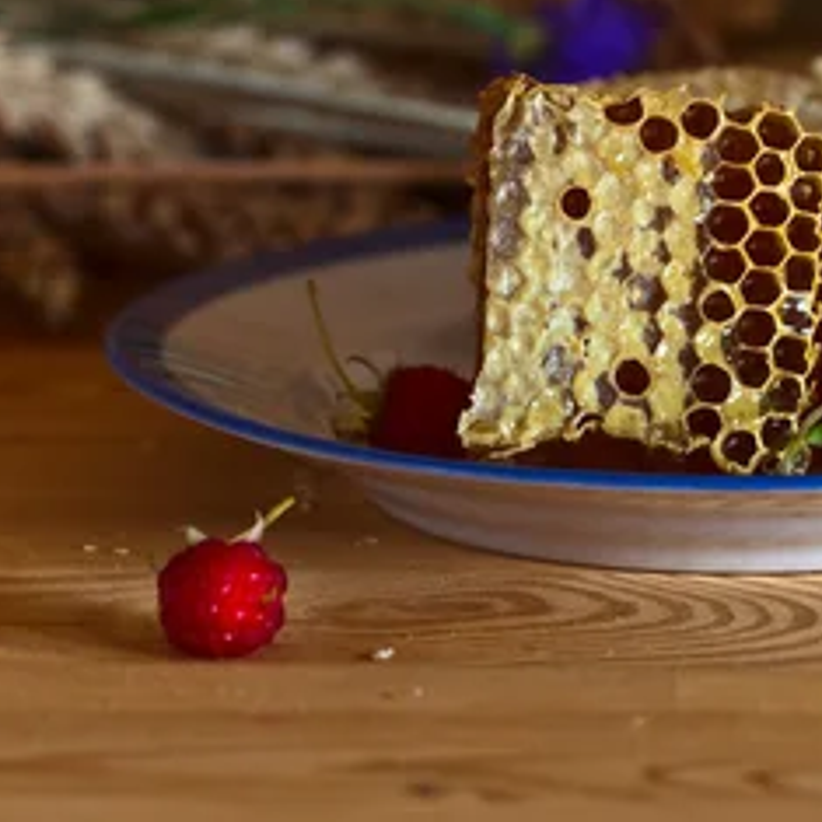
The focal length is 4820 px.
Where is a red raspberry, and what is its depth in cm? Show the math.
Position in the image: (222, 592)
Edges: (176, 648), (292, 501)
Apparent size = √((292 - 176)² + (648 - 501)²) = 187 px
Real size ≈ 2.8 cm
Depth = focal length × real size / apparent size = 4820 × 2.8 / 187 = 72.2 cm
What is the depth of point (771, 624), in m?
0.733
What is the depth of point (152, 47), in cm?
93.5
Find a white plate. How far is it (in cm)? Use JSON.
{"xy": [676, 519], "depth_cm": 74.2}
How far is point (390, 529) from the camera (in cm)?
77.2
